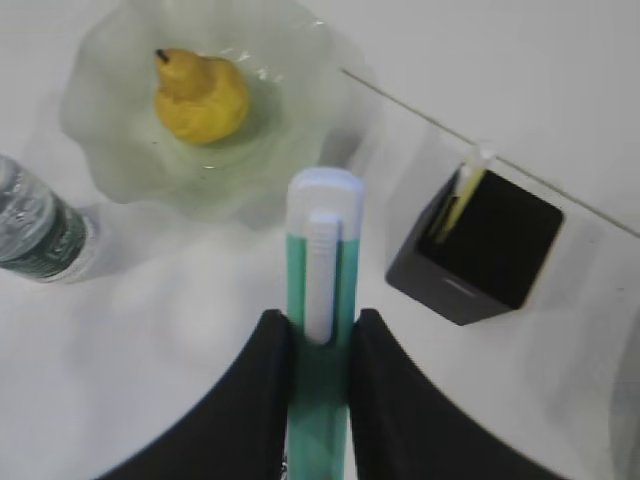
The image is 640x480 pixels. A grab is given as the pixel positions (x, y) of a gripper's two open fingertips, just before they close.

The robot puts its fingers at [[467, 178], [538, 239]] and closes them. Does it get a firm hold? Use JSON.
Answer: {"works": false, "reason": "too_narrow"}

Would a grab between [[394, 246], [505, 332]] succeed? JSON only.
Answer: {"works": true}

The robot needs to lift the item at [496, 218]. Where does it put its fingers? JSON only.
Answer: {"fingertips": [[414, 217], [511, 316]]}

